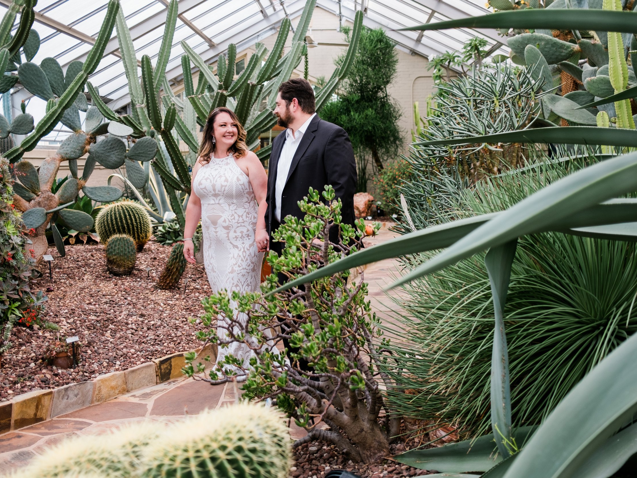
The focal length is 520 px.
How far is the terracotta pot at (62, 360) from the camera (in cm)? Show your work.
Edge pixels: (52, 360), (72, 360)
Actual span ≈ 12.6 cm
Span in the image = 72 − 52 = 20 px
Distance from the camera = focal length × actual span ÷ span in the image = 520 × 12.6 ÷ 20 = 327.6 cm
